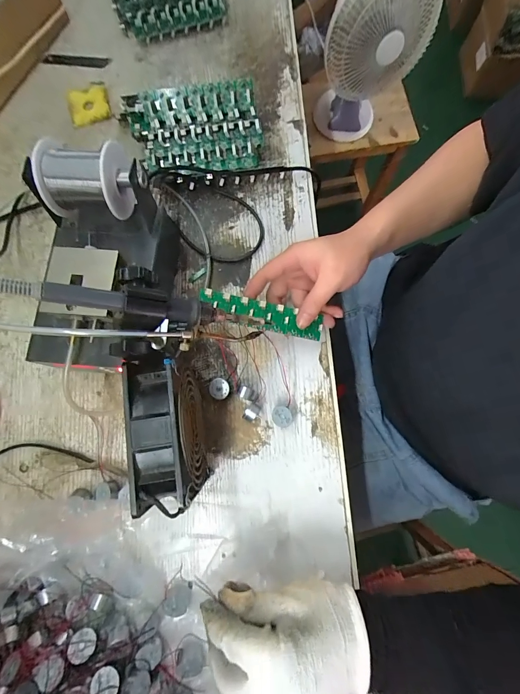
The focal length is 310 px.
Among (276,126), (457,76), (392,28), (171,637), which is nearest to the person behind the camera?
(171,637)

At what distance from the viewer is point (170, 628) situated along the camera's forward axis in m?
0.313

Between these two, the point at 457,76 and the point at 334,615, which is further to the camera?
the point at 457,76

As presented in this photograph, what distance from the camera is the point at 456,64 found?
3.874 ft

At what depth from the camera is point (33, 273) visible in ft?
1.338

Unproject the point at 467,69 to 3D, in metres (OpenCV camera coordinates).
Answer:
(0.735, -0.978, 1.106)

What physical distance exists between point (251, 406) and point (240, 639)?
18.7cm

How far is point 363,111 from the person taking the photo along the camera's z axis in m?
0.770

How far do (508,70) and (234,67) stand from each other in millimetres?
1261

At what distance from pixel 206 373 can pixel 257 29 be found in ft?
1.660

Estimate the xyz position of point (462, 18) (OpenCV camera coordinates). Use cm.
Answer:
(72.8, -117.8, 112.3)

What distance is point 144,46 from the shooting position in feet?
1.483

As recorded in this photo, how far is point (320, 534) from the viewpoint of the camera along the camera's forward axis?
0.335m

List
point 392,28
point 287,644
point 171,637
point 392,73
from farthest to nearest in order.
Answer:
point 392,73
point 392,28
point 171,637
point 287,644

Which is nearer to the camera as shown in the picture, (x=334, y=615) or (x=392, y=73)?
(x=334, y=615)

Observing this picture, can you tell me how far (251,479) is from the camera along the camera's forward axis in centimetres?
34.8

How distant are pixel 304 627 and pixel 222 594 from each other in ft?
0.238

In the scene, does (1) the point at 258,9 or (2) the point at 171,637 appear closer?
(2) the point at 171,637

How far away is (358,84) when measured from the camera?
24.30 inches

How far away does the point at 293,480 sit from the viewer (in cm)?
34.6

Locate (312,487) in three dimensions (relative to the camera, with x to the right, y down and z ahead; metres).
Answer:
(0.057, 0.154, 0.344)

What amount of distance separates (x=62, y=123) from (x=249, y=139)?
0.271 meters

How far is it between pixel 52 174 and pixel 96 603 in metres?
0.407
